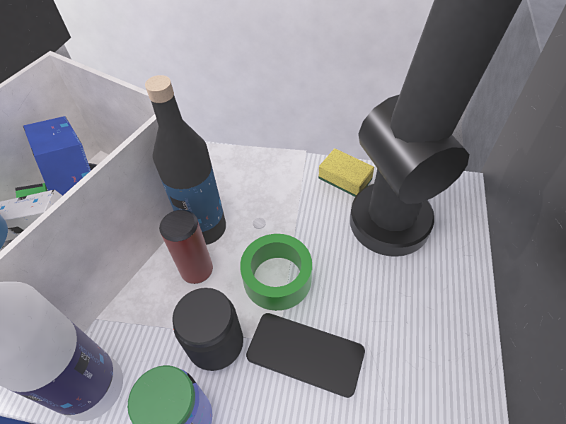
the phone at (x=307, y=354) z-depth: 605 mm
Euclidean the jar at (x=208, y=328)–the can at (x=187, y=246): 122 mm
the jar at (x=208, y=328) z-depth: 531 mm
